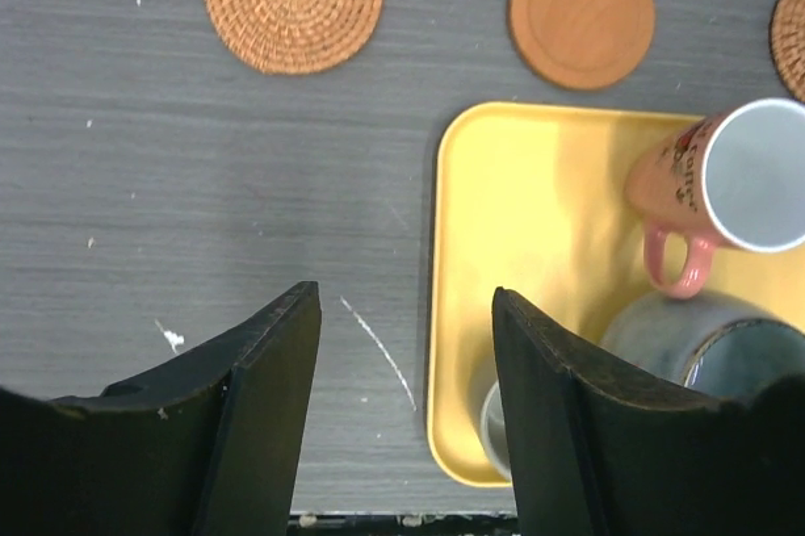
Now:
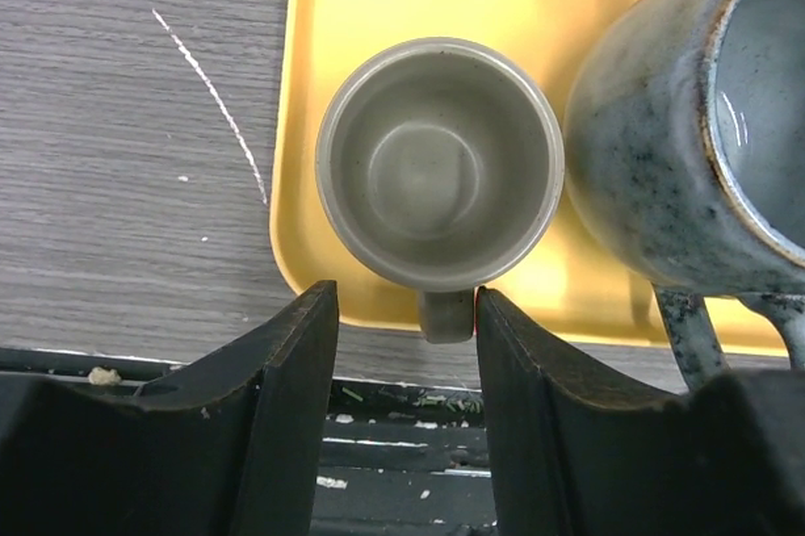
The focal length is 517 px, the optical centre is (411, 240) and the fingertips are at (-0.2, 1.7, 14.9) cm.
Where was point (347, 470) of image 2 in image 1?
out of view
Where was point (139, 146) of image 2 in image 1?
[335, 382]
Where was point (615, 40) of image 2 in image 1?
[636, 321]
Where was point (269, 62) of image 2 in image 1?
[413, 324]
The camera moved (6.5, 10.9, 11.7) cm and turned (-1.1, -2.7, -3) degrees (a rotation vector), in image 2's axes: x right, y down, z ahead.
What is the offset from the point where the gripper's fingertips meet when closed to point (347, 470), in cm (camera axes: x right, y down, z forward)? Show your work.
Match in image 1: out of view, so can't triangulate
Depth by eye ≈ 19.1 cm
Right of the camera = (x - centre x) * depth / focal length = (347 - 411) * 19.1 / 517 = -2.4 cm
Down from the camera = (y - centre y) * depth / focal length = (470 - 240) * 19.1 / 517 = 8.5 cm
Offset = (right, down, depth) - fingertips = (-2.4, 8.5, 19.1) - (-0.2, 1.7, 14.9) = (-2.2, 6.8, 4.2) cm
Is that point where the fingertips would close? no
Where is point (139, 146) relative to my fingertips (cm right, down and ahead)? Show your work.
Match in image 1: (335, 382)
Lens distortion: small
With the camera's turn undone = (335, 382) rotated by (1.1, 2.7, 3) degrees = (353, 367)
Shift in y = 367 - 146 = 221 px
Pixels from centre = 367 - 240 = 127 px
Depth = (focal length * move down - pixels from centre * move ahead) / shift = (517 * 10.9 - 127 * 11.7) / 221 = (5635.3 - 1485.9) / 221 = 4149.4 / 221 = 18.8 cm
Right of the camera = (x - centre x) * depth / focal length = (139 - 411) * 18.8 / 517 = -9.9 cm
Down from the camera = (y - centre y) * depth / focal length = (146 - 240) * 18.8 / 517 = -3.4 cm
Offset = (right, down, depth) - fingertips = (-9.9, -3.4, 18.8) - (-0.2, 1.7, 14.9) = (-9.7, -5.1, 3.9) cm
Is that point where the fingertips would close? no
